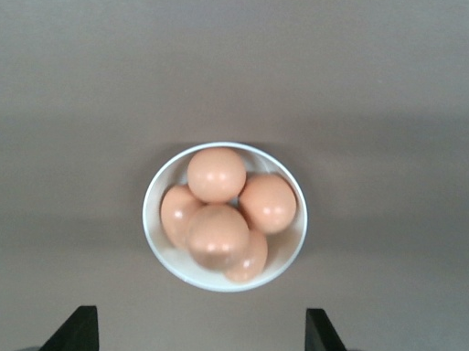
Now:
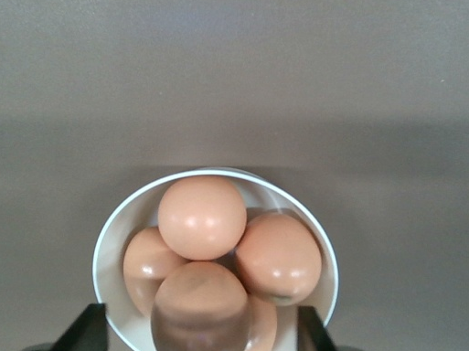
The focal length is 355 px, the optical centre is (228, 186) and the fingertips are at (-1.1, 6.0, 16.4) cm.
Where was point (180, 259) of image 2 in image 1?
[202, 203]
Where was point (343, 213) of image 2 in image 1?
[314, 176]
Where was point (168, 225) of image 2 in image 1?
[194, 179]
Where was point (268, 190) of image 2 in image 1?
[261, 157]
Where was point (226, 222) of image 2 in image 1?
[233, 177]
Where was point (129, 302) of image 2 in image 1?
[165, 237]
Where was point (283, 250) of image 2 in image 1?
[271, 196]
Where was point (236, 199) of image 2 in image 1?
[239, 163]
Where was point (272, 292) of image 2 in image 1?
[264, 224]
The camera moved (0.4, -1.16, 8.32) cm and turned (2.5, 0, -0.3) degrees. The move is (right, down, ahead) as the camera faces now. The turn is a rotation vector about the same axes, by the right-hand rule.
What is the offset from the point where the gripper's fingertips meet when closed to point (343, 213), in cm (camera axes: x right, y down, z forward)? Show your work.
Same point in image 1: (314, 176)
Lens distortion: small
With the camera's turn undone = (314, 176) rotated by (-2.5, 0, 0.3) degrees = (314, 192)
Shift in x = 314 - 343 = -29 px
Pixels from centre = 314 - 228 = 86 px
Depth = (focal length * move right - pixels from centre * move ahead) / shift = (355 * 0.4 - 86 * 8.32) / (-29) = (142 - 715.52) / (-29) = -573.52 / (-29) = 19.8 cm
Right of the camera = (x - centre x) * depth / focal length = (343 - 228) * 19.8 / 355 = 6.4 cm
Down from the camera = (y - centre y) * depth / focal length = (213 - 186) * 19.8 / 355 = 1.5 cm
From the fingertips = (right, down, depth) - fingertips = (6.4, 1.5, 19.8) - (-1.1, 6.0, 16.4) = (7.5, -4.5, 3.4) cm
Would closing now pinch that exact spot? no
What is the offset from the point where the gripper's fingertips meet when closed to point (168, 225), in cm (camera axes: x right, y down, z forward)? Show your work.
Same point in image 1: (194, 179)
Lens distortion: small
With the camera's turn undone = (194, 179) rotated by (-2.5, 0, 0.3) degrees = (194, 194)
Shift in y = 194 - 225 = -31 px
Pixels from centre = 194 - 186 = 8 px
Depth = (focal length * move down - pixels from centre * move ahead) / shift = (355 * (-1.16) - 8 * 8.32) / (-31) = (-411.8 - 66.56) / (-31) = -478.36 / (-31) = 15.4 cm
Right of the camera = (x - centre x) * depth / focal length = (168 - 228) * 15.4 / 355 = -2.6 cm
Down from the camera = (y - centre y) * depth / focal length = (225 - 186) * 15.4 / 355 = 1.7 cm
From the fingertips = (right, down, depth) - fingertips = (-2.6, 1.7, 15.4) - (-1.1, 6.0, 16.4) = (-1.5, -4.3, -1.0) cm
Would closing now pinch that exact spot? no
